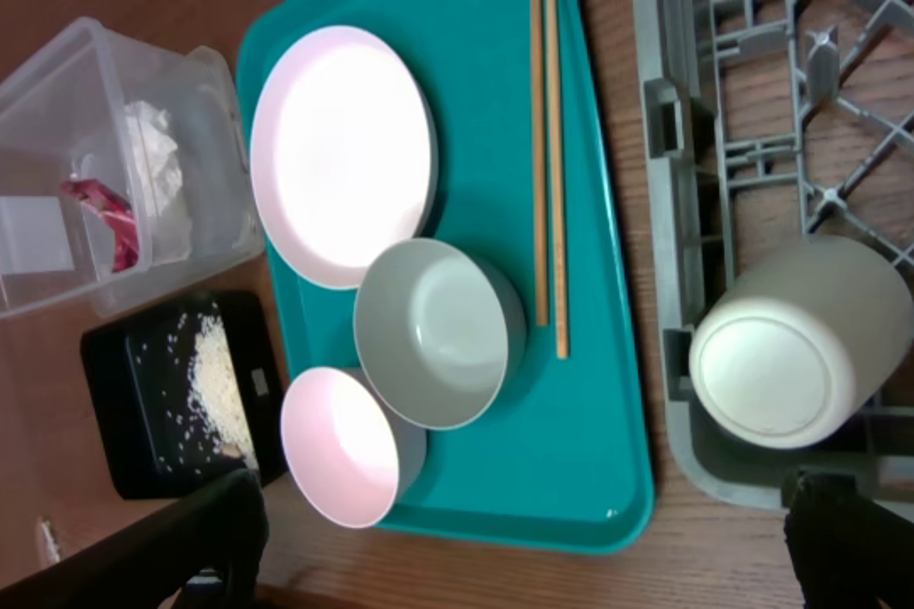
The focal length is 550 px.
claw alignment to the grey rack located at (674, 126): right 59 mm, up 44 mm
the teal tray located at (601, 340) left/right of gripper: right
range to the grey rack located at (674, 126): 220 mm
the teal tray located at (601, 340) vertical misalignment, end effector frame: down 89 mm
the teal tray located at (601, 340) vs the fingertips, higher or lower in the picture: higher
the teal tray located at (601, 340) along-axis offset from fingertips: 223 mm
